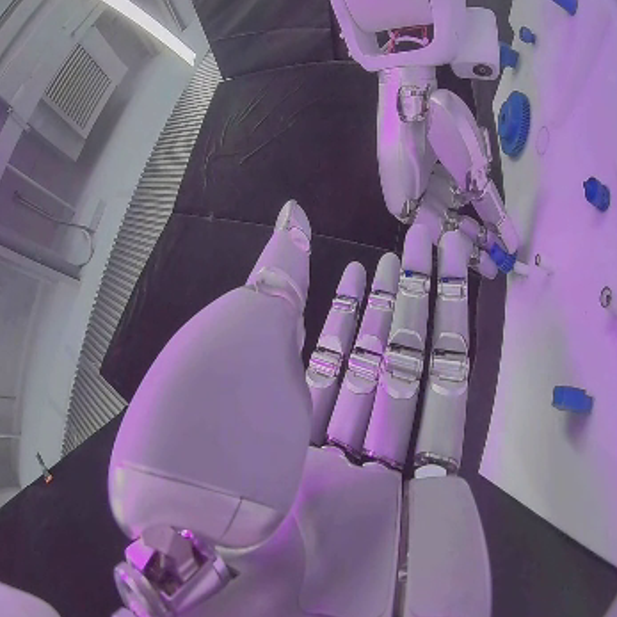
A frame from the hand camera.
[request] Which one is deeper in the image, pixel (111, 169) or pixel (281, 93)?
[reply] pixel (111, 169)
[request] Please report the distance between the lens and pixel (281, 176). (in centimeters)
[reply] 87.3
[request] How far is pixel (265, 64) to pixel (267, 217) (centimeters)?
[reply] 79.6
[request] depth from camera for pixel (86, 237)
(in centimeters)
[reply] 114.1
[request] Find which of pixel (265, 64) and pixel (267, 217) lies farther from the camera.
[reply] pixel (265, 64)
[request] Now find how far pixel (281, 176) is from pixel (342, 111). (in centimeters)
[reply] 35.4
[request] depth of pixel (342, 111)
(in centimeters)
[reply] 87.7
